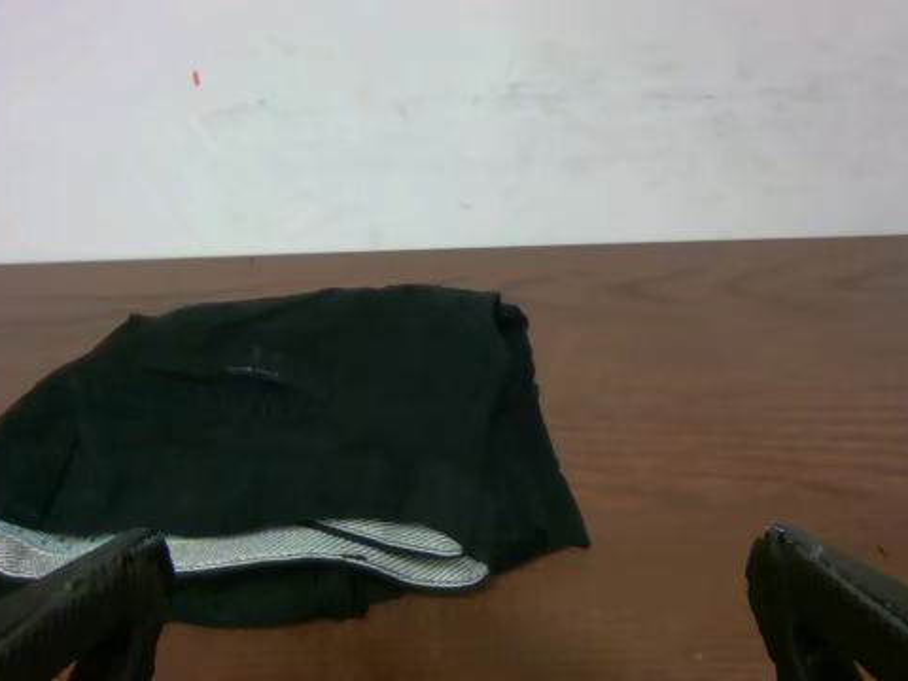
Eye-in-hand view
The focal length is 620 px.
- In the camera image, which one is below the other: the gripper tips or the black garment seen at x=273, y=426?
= the gripper tips
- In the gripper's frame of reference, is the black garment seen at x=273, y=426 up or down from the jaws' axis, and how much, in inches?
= down by 3.6
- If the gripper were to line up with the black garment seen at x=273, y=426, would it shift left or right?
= left
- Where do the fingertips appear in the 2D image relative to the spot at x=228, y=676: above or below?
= above
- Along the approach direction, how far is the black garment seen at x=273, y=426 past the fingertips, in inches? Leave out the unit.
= 6.8
